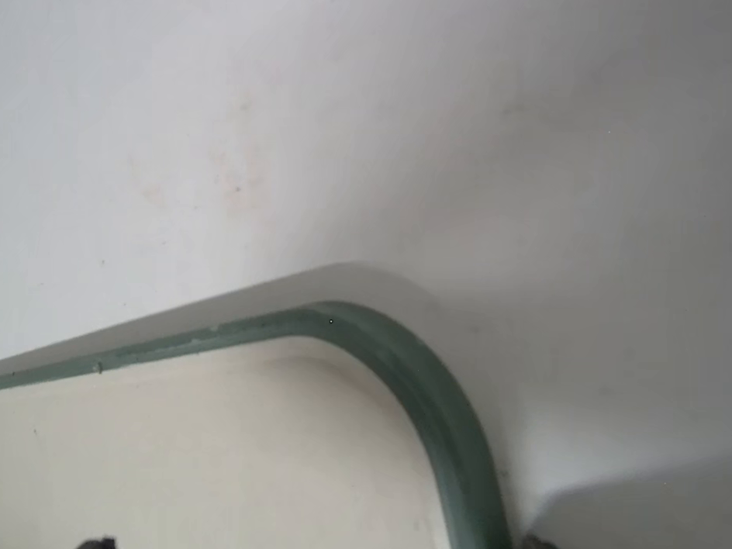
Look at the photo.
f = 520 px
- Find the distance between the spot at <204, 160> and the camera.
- 13.7 centimetres or so.
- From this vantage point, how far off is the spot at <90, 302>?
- The depth is 17.7 centimetres.
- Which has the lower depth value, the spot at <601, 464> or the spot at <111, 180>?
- The spot at <601, 464> is in front.
